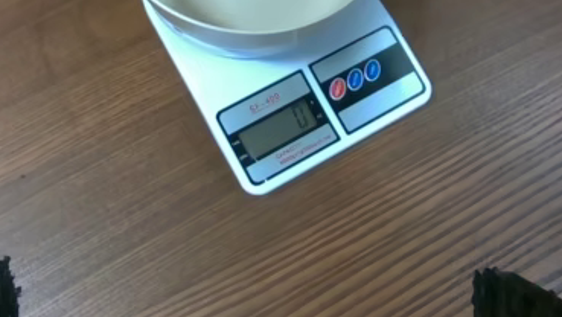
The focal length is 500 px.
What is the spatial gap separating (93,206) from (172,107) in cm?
8.6

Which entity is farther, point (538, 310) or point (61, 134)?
point (61, 134)

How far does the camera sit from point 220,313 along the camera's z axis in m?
0.325

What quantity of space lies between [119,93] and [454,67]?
24.8 cm

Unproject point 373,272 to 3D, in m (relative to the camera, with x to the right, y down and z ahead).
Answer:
(0.061, 0.075, 0.339)

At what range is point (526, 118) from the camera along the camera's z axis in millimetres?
370

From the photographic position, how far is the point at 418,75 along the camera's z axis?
348 mm

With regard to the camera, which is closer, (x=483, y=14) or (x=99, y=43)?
(x=99, y=43)

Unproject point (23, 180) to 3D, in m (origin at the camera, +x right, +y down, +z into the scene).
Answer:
(-0.174, 0.015, 0.327)

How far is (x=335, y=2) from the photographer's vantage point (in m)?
0.317

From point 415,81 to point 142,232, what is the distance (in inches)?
8.38

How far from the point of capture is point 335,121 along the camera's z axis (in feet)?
1.105

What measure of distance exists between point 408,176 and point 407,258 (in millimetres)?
56

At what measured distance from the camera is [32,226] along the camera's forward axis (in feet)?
1.059

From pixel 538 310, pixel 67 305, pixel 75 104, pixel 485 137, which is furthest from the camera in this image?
pixel 485 137

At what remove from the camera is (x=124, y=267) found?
0.324 m

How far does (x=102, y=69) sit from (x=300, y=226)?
17.9cm

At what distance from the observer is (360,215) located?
1.132 ft

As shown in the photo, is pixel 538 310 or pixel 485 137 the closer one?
pixel 538 310

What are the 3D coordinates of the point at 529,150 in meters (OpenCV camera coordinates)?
(0.179, -0.007, 0.365)

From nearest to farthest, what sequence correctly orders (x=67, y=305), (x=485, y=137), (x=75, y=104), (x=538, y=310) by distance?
(x=538, y=310)
(x=67, y=305)
(x=75, y=104)
(x=485, y=137)

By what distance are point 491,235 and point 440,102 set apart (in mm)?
98

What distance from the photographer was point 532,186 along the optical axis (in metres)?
0.360
